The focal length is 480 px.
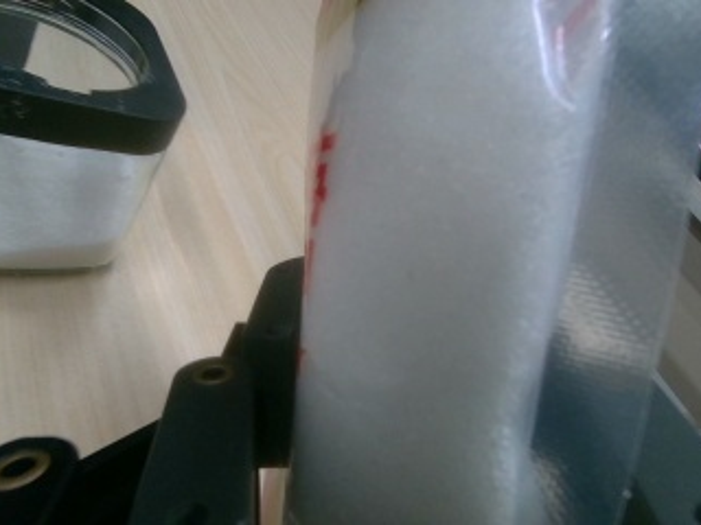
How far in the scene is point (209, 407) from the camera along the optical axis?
0.219ft

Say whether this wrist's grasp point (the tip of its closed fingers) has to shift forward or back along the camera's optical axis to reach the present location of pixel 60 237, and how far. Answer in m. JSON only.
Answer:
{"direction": "forward", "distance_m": 0.054}

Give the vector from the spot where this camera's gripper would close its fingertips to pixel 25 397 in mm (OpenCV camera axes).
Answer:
(-113, 36, 40)

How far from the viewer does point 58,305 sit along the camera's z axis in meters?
0.177

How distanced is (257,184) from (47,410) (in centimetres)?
18.2

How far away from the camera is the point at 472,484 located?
0.059 meters

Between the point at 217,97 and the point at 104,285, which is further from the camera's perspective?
the point at 217,97

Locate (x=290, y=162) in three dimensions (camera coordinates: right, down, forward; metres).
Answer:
(-0.043, -0.071, 0.336)

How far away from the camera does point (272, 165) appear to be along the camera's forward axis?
324 millimetres

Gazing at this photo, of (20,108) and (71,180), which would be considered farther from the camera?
(71,180)

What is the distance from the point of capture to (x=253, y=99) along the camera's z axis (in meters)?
0.361

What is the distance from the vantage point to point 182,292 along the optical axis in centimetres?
21.5

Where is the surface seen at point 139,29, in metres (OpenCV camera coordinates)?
(-0.074, -0.082, 0.164)

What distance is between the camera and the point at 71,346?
17.1 cm

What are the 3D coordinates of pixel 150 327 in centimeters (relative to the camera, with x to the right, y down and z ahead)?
(-8.3, 2.7, 19.4)

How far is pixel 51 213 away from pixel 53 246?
0.060 ft

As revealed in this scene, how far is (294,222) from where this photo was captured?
0.298 m

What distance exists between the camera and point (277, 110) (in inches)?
14.66

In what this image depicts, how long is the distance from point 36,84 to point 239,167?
18.0 centimetres

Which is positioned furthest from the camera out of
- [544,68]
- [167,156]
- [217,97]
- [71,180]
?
[217,97]

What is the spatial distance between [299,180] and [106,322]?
0.176m

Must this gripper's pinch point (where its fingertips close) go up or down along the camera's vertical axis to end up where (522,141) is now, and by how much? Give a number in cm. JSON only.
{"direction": "up", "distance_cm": 2.2}

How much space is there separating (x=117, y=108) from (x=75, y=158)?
0.072ft

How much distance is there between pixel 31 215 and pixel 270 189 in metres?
0.164

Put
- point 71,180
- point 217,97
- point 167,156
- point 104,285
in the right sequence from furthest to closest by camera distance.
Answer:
point 217,97 → point 167,156 → point 104,285 → point 71,180

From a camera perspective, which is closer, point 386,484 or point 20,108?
point 386,484

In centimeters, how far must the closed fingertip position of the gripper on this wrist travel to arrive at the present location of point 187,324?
12.2
